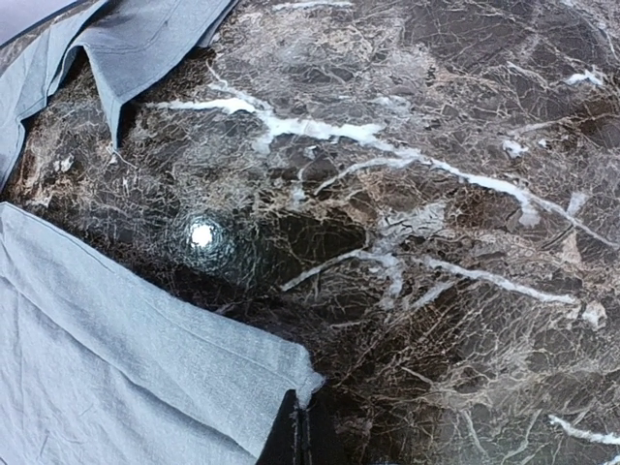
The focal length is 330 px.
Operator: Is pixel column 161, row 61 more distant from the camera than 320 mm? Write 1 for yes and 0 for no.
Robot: 0
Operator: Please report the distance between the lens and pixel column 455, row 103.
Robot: Around 139 mm.
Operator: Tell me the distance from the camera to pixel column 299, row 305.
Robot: Around 154 mm.
